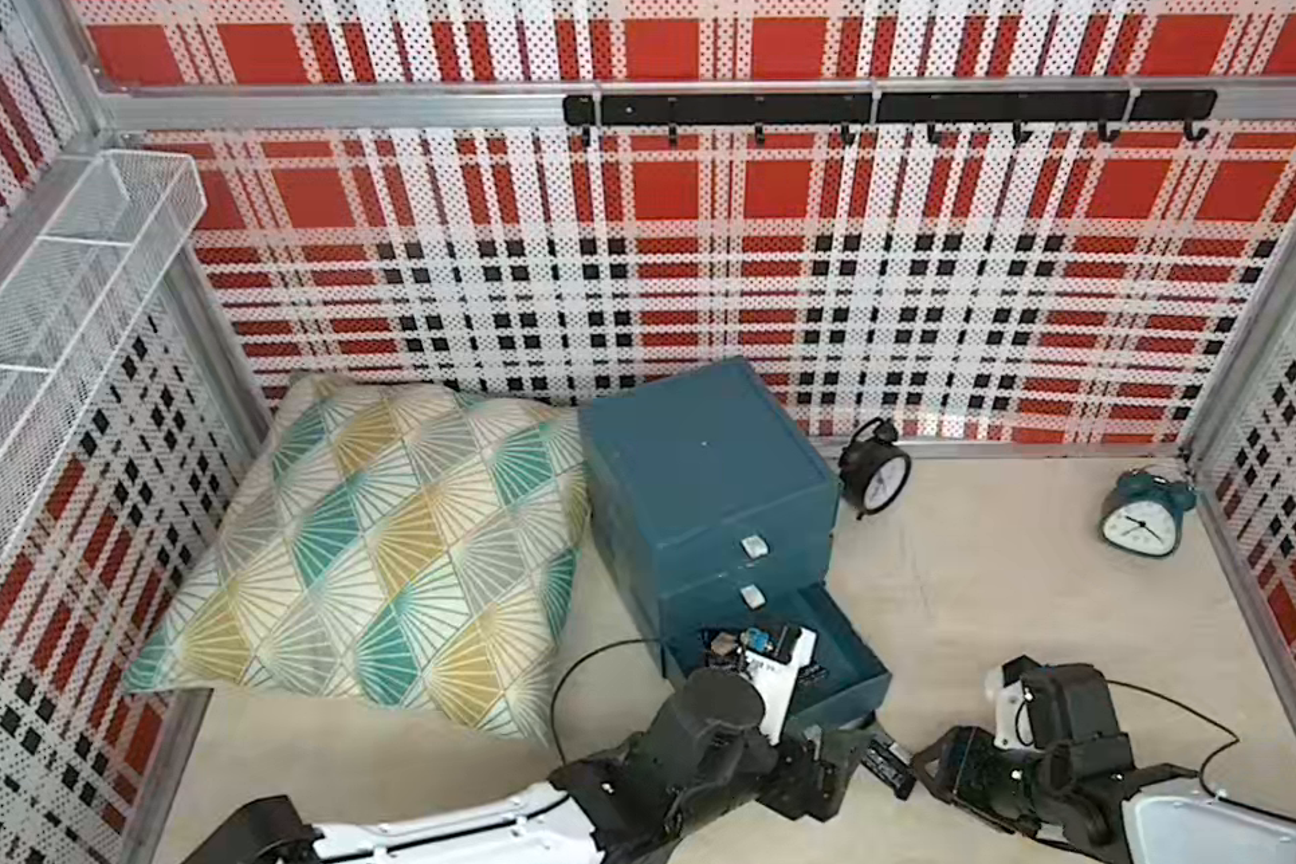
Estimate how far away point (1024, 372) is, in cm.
122.4
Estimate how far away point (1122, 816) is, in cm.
66.4
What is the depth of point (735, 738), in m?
0.636
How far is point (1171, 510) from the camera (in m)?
1.082
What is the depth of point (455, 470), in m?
0.991
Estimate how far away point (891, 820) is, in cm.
93.3
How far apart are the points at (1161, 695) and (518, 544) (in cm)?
60.6
